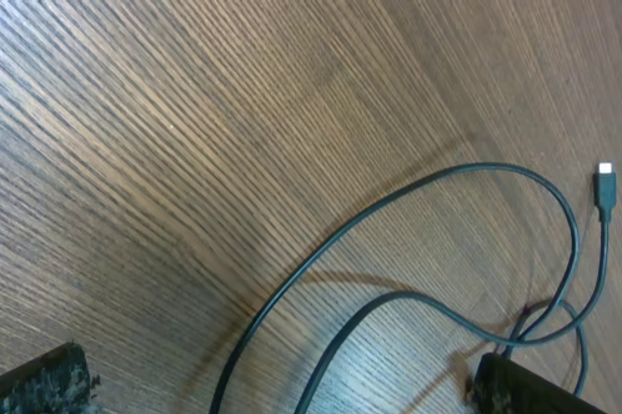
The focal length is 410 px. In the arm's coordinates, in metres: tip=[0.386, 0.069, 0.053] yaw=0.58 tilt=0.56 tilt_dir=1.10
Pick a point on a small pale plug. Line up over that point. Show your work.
Small pale plug: pixel (605, 168)
Going straight down, the gripper lands at: (199, 285)
Gap right in the image ≈ 0.287 m
Gap up in the image ≈ 0.039 m
Image right, in the arm's axes = (cos(yaw), sin(yaw)) = (cos(0.58), sin(0.58)) = (0.836, 0.548)
Image up, in the arm's axes = (-sin(yaw), cos(yaw)) = (-0.548, 0.836)
Move = gap right · image right + gap up · image up = 0.287 · (0.836, 0.548) + 0.039 · (-0.548, 0.836) = (0.219, 0.190) m
Target = tip + move = (0.386, 0.069) + (0.219, 0.190) = (0.605, 0.259) m
Distance to move = √(0.219² + 0.190²) = 0.290 m
Lined up before the move (within 0.02 m)? 0.290 ≥ 0.02, so no
